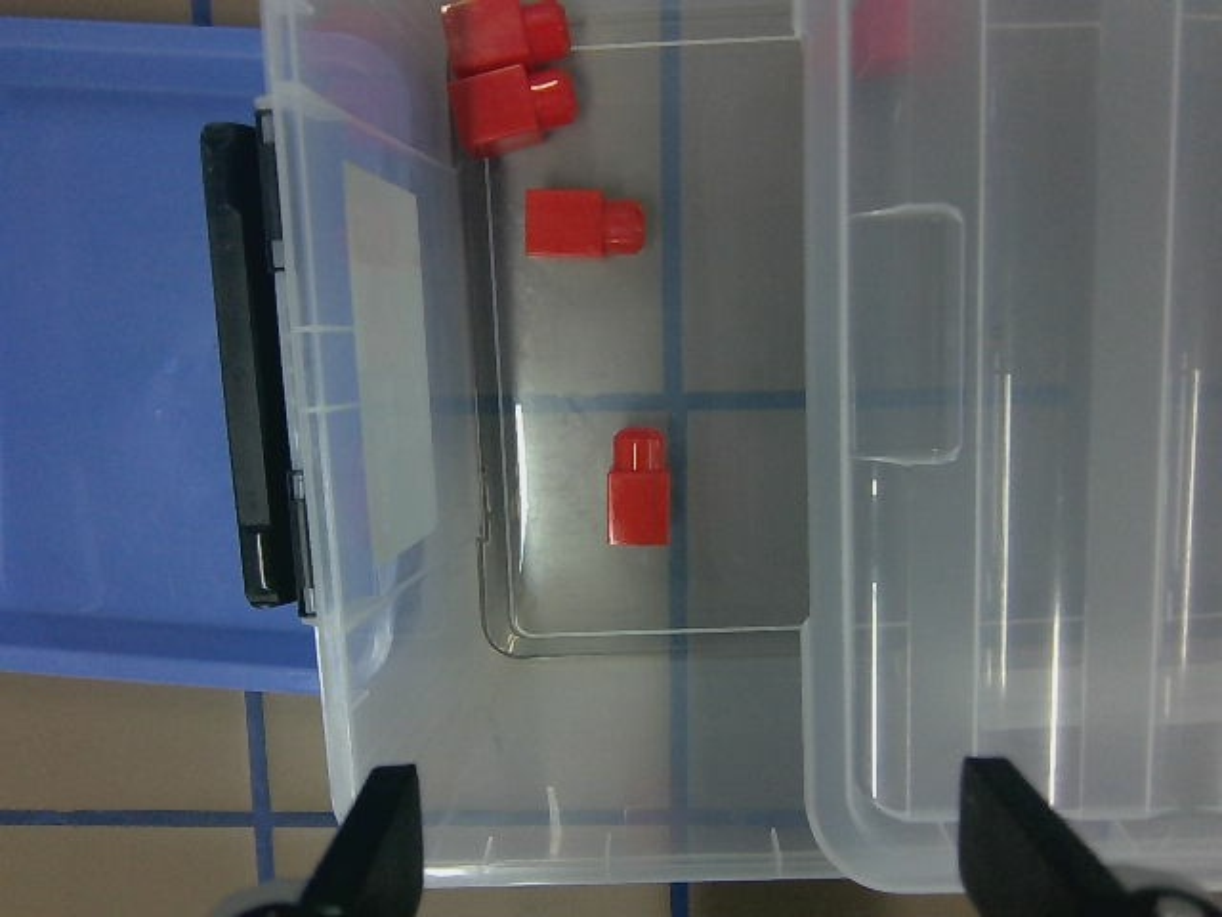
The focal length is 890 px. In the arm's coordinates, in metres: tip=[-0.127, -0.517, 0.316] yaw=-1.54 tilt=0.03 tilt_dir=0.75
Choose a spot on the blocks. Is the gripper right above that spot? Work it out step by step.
Blocks: at (638, 486)
Spot straight below the gripper: (655, 525)
Offset right in the picture ≈ -0.007 m
Offset up in the picture ≈ 0.020 m
Picture right, in the arm's axes = (cos(yaw), sin(yaw)) = (cos(-1.54), sin(-1.54)) = (0.031, -1.000)
Picture up, in the arm's axes = (-sin(yaw), cos(yaw)) = (1.000, 0.031)
Move = offset right × picture right + offset up × picture up = -0.007 × (0.031, -1.000) + 0.020 × (1.000, 0.031) = (0.020, 0.008) m
New position = tip + move = (-0.127, -0.517) + (0.020, 0.008) = (-0.107, -0.509) m
Distance to move = √(0.020² + 0.008²) = 0.022 m
Lined up (within 0.02 m)? 0.022 ≥ 0.02, so no
